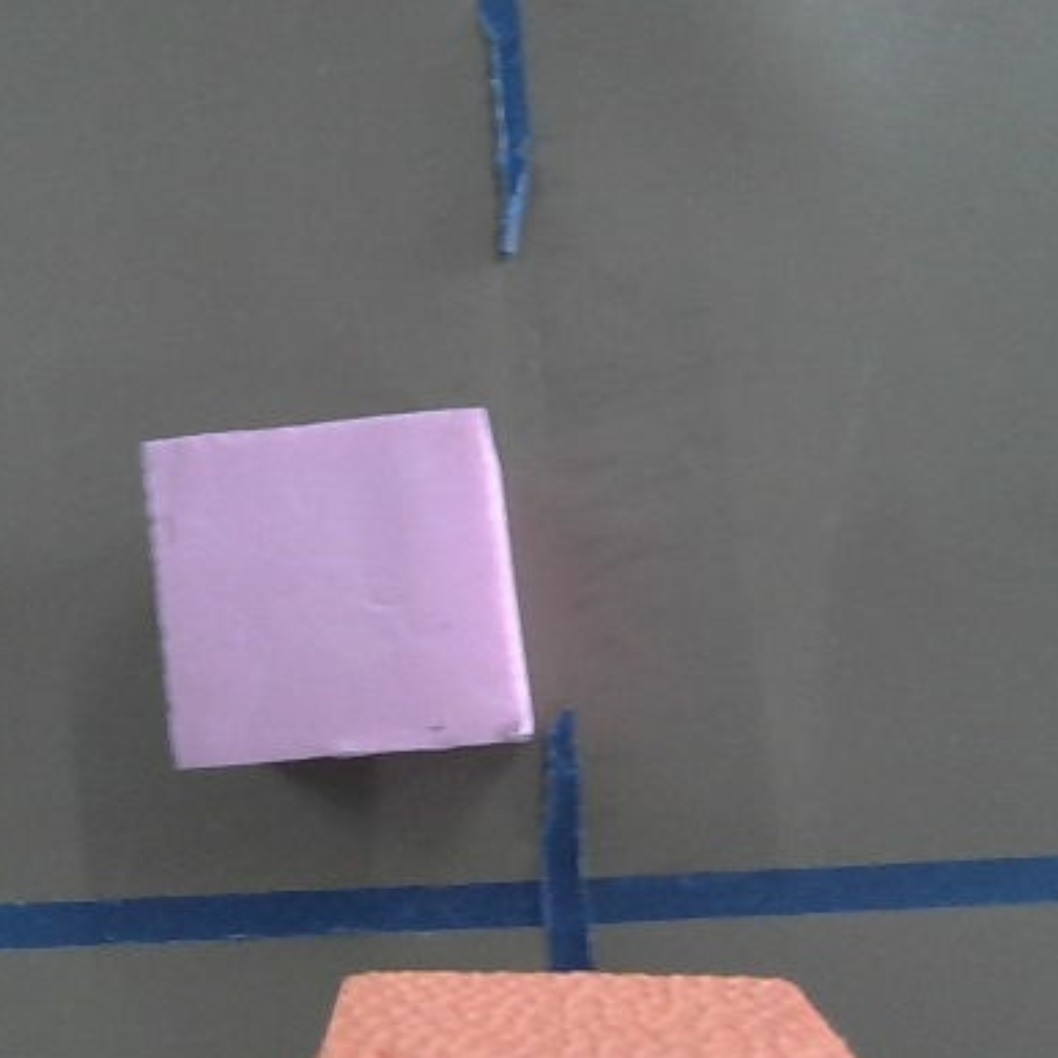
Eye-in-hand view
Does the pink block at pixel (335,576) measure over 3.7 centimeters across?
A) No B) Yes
B) Yes
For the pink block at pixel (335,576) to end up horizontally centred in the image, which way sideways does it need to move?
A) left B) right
B) right
